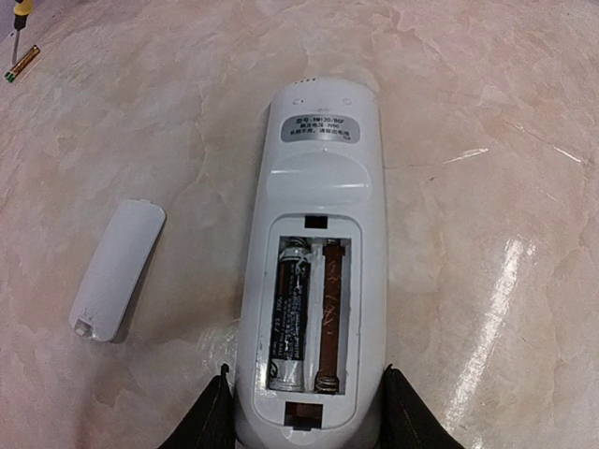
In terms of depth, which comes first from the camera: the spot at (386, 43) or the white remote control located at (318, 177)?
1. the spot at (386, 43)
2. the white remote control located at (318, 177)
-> 2. the white remote control located at (318, 177)
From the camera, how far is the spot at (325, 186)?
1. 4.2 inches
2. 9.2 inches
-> 1. 4.2 inches
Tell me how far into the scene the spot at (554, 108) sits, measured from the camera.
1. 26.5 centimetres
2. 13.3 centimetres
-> 2. 13.3 centimetres
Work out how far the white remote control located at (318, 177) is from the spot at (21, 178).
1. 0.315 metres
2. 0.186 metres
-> 2. 0.186 metres
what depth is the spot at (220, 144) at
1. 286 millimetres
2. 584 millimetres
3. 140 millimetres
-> 3. 140 millimetres
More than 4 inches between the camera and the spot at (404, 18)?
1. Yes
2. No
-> 1. Yes
